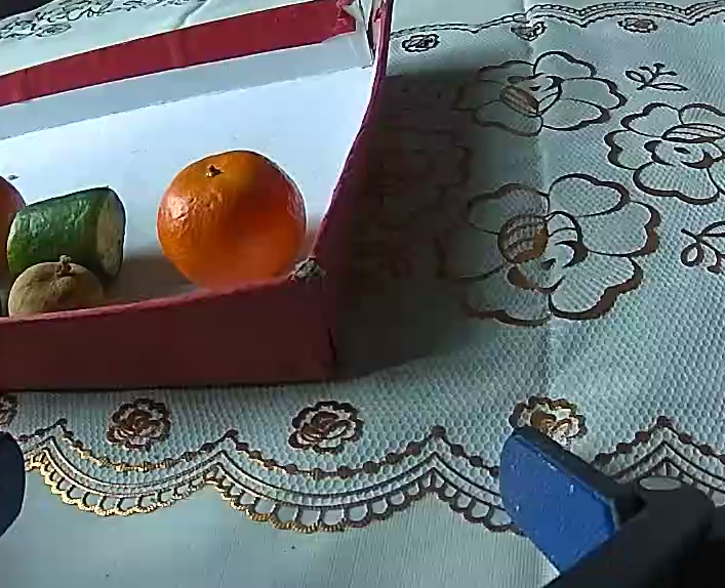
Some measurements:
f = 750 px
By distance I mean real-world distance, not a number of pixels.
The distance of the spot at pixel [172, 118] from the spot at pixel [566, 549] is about 0.28 m.
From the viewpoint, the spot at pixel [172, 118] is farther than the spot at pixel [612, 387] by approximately 0.16 m.
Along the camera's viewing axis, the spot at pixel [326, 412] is 0.19 m out.
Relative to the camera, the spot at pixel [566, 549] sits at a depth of 0.11 m.
